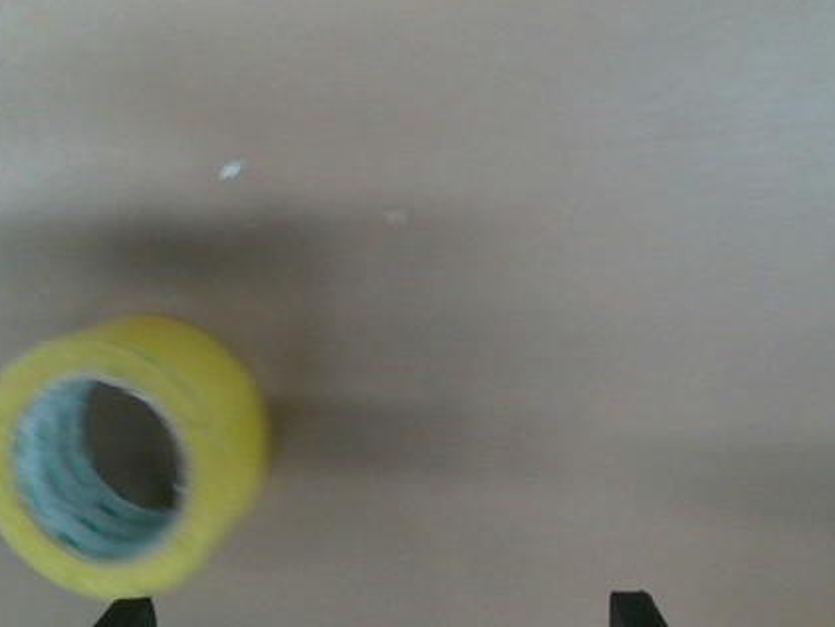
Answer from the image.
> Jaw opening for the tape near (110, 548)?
The tape near (110, 548) is roughly 11.4 centimetres across.
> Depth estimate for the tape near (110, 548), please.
The z-distance from the camera to the tape near (110, 548) is 30.9 centimetres.
